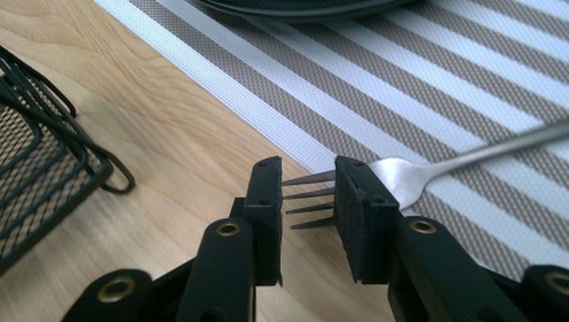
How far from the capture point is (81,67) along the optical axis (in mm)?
176

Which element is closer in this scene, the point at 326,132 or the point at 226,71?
the point at 326,132

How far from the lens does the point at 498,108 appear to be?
13.1 cm

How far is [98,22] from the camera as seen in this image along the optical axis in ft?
0.619

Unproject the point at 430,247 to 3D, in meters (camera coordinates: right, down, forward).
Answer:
(0.031, 0.018, 0.061)

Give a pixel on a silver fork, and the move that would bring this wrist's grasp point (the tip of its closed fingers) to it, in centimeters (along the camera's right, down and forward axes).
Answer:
(409,177), offset (4.5, 0.1, 1.3)

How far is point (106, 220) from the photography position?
5.45 inches

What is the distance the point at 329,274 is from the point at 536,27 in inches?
6.12

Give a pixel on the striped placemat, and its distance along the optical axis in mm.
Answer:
(470, 86), 137 mm

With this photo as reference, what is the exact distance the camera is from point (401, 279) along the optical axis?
69mm

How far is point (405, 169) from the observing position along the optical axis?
127 mm

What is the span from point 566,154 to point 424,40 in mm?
80

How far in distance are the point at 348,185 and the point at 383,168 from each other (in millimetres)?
51

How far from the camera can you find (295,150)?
0.451ft

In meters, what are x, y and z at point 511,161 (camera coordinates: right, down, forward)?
(0.096, 0.000, 0.122)

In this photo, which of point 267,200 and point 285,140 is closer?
point 267,200

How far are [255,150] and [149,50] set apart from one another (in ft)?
0.317

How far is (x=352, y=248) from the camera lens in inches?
3.20
